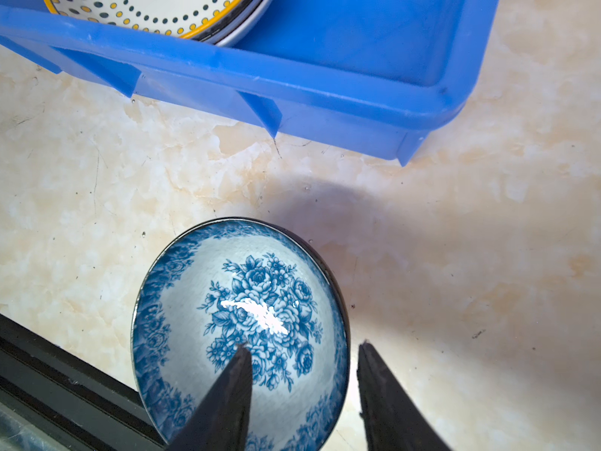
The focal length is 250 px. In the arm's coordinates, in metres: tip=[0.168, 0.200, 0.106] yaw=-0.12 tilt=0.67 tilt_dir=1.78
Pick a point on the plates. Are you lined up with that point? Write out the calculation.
Plates: pixel (234, 36)
Where the gripper would land if lowered straight down: (322, 324)
Error right in the picture ≈ -0.060 m
Error up in the picture ≈ 0.181 m
Picture right, in the arm's axes = (cos(yaw), sin(yaw)) = (cos(-0.12), sin(-0.12)) = (0.993, -0.120)
Picture up, in the arm's axes = (-sin(yaw), cos(yaw)) = (0.120, 0.993)
Move = error right · picture right + error up · picture up = -0.060 · (0.993, -0.120) + 0.181 · (0.120, 0.993) = (-0.038, 0.187) m
Target = tip + move = (0.168, 0.200) + (-0.038, 0.187) = (0.130, 0.387) m
Distance to move = √((-0.038)² + 0.187²) = 0.191 m
Lined up (within 0.02 m)? 0.191 ≥ 0.02, so no
